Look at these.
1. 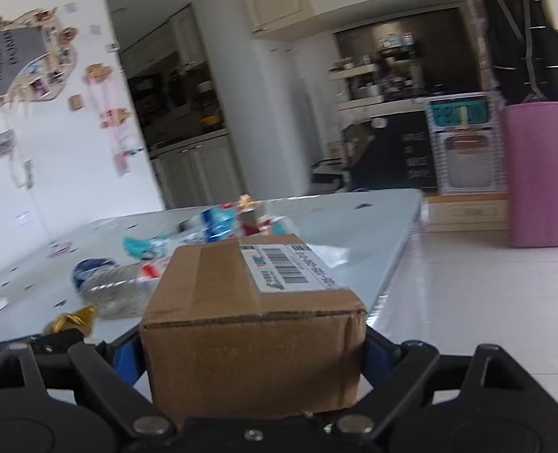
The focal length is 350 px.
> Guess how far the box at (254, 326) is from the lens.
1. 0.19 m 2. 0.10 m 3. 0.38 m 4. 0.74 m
2
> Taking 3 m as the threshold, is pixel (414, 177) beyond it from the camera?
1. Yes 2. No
2
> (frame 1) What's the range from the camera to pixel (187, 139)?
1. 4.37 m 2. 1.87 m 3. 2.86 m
3
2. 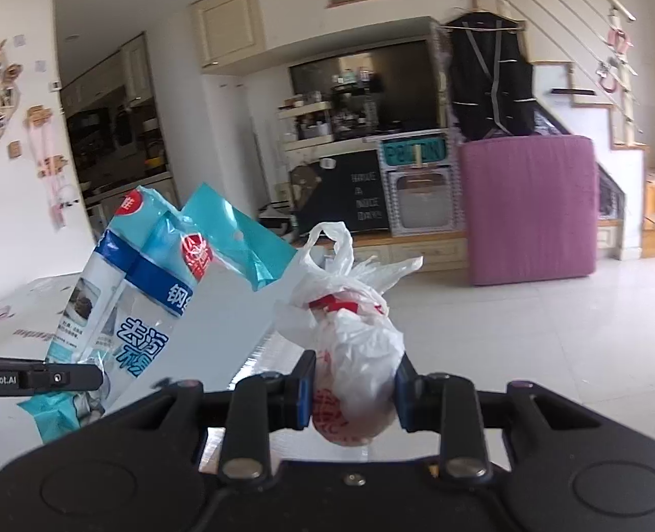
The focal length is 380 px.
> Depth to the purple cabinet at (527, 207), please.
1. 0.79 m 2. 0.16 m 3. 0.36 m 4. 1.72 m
4
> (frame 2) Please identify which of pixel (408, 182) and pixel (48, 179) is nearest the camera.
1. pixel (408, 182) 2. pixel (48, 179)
2
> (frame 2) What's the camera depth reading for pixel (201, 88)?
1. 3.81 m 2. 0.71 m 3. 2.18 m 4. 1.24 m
3
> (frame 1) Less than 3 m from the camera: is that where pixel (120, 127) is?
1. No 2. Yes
2
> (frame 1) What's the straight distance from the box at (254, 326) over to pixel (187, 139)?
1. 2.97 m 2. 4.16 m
1
